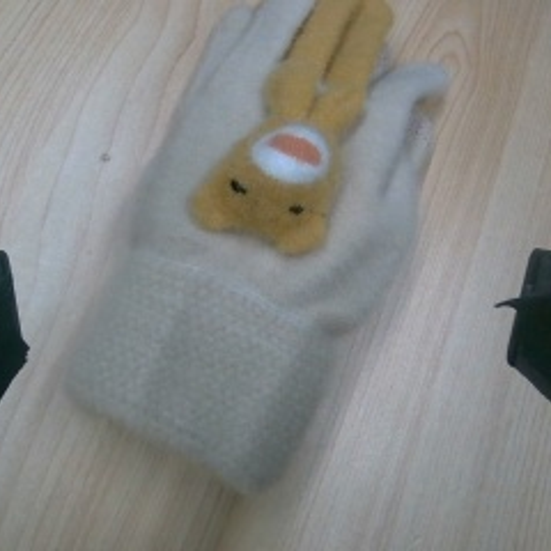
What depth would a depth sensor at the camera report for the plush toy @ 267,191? 14 cm
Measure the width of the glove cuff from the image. 5 cm
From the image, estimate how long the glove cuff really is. 7 cm
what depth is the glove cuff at 14 cm
